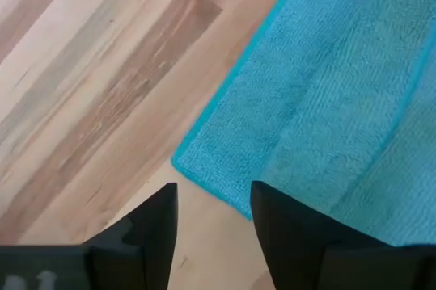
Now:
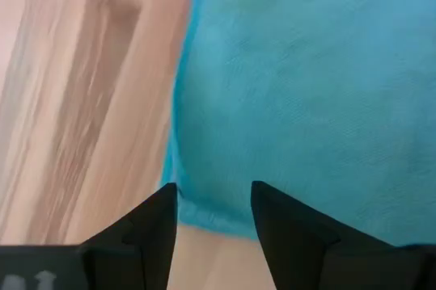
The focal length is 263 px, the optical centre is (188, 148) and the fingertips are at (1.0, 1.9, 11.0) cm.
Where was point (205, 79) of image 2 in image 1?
[251, 82]
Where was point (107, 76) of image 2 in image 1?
[174, 49]
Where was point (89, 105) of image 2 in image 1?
[151, 66]
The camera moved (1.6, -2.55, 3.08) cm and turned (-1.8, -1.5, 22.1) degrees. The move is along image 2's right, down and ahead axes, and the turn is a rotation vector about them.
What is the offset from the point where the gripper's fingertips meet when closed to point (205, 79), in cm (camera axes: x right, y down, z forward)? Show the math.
In image 1: (251, 82)
Lens distortion: small
With the camera's turn undone = (251, 82) rotated by (1.8, 1.5, -22.1) degrees = (227, 52)
Parallax in y = 52 - 79 = -27 px
Pixels from centre = 52 - 148 = -96 px
Depth = (focal length × move down - pixels from centre × move ahead) / parallax = (263 × (-2.55) - (-96) × 3.08) / (-27) = (-670.65 - (-295.68)) / (-27) = -374.97 / (-27) = 13.9 cm
Right of the camera = (x - centre x) × depth / focal length = (205 - 188) × 13.9 / 263 = 0.9 cm
Down from the camera = (y - centre y) × depth / focal length = (79 - 148) × 13.9 / 263 = -3.6 cm
Offset = (right, down, depth) - fingertips = (0.9, -3.6, 13.9) - (1.0, 1.9, 11.0) = (-0.1, -5.5, 2.9) cm
Between the fingers? no
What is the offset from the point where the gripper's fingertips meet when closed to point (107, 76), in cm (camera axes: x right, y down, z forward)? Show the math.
In image 1: (174, 49)
Lens distortion: small
With the camera's turn undone = (174, 49) rotated by (1.8, 1.5, -22.1) degrees = (142, 51)
Parallax in x = 142 - 107 = 35 px
Pixels from centre = 142 - 188 = -46 px
Depth = (focal length × move right - pixels from centre × move ahead) / parallax = (263 × 1.6 - (-46) × 3.08) / 35 = (420.8 - (-141.68)) / 35 = 562.48 / 35 = 16.1 cm
Right of the camera = (x - centre x) × depth / focal length = (107 - 188) × 16.1 / 263 = -5.0 cm
Down from the camera = (y - centre y) × depth / focal length = (76 - 148) × 16.1 / 263 = -4.4 cm
Offset = (right, down, depth) - fingertips = (-5.0, -4.4, 16.1) - (1.0, 1.9, 11.0) = (-6.0, -6.3, 5.1) cm
Between the fingers? no
